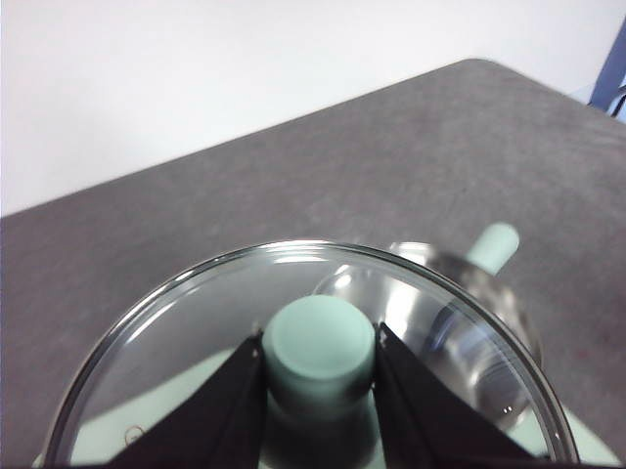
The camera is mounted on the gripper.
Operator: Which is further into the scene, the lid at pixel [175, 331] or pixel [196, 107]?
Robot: Pixel [196, 107]
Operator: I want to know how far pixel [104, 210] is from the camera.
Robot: 22.4 in
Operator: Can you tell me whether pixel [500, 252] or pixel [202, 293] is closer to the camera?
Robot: Pixel [202, 293]
